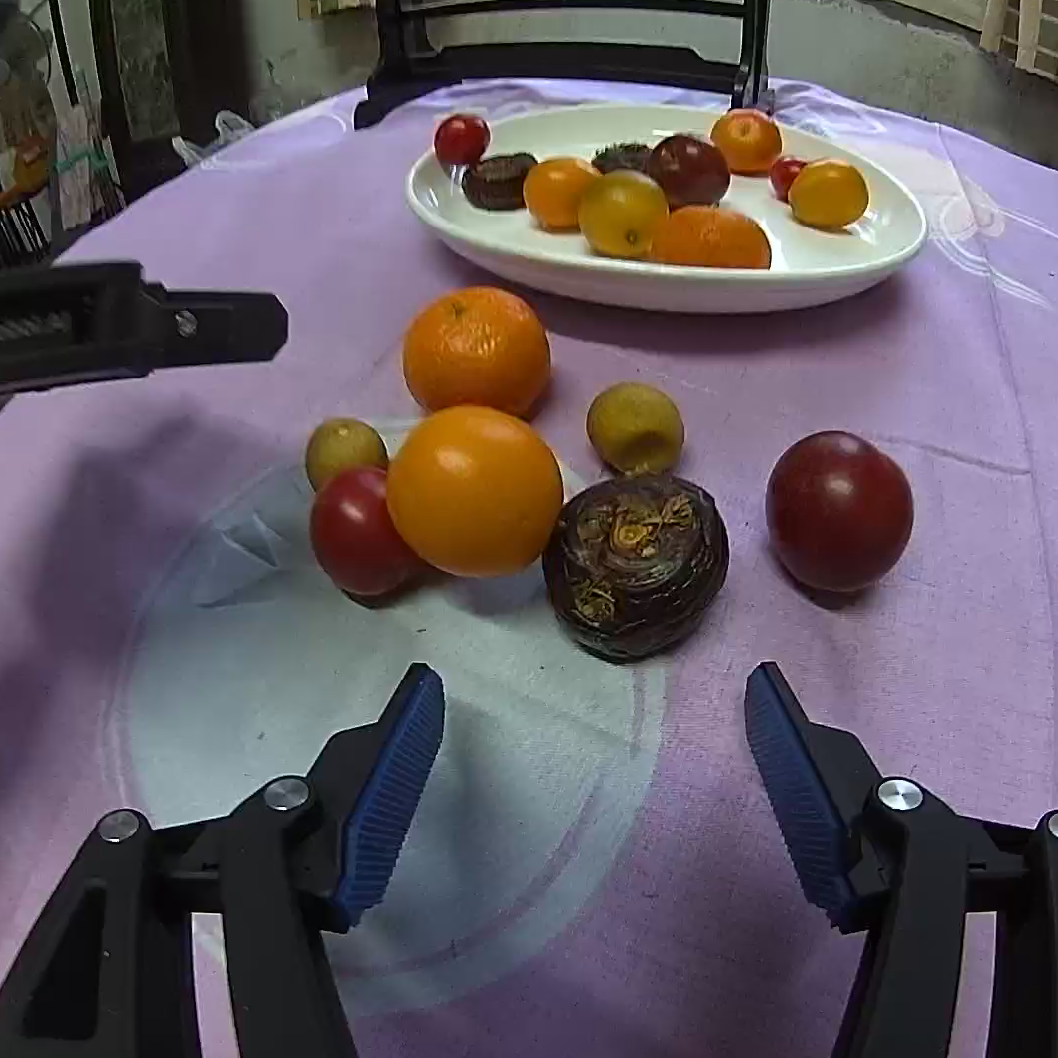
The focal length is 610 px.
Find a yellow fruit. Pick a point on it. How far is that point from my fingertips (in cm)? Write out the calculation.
Where the fingertips would meet: at (601, 687), depth ≈ 12.9 cm
Yellow fruit: at (634, 427), depth ≈ 16.4 cm
Forward = object depth − fingertip depth = 16.4 − 12.9 = 3.5 cm
Right of the fingertips ≈ 0.9 cm
Down from the fingertips ≈ -6.1 cm
Straight-line distance = √(forward² + right² + down²) = √(3.5² + 0.9² + (-6.1)²) = 7.1 cm
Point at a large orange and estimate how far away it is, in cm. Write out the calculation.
Pixel: (474, 485)
Edges: (393, 461), (553, 523)
Span in pixels = √((553 − 393)² + (523 − 461)²) = 172 px
Real span ≈ 3.7 cm
Depth = focal length × real span / span in pixels = 610 × 3.7 / 172 = 13.1 cm
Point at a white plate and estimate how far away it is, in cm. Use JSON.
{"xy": [513, 252], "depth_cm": 19.5}
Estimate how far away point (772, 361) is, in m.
0.213
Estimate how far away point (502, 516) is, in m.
0.122
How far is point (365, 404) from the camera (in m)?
0.200
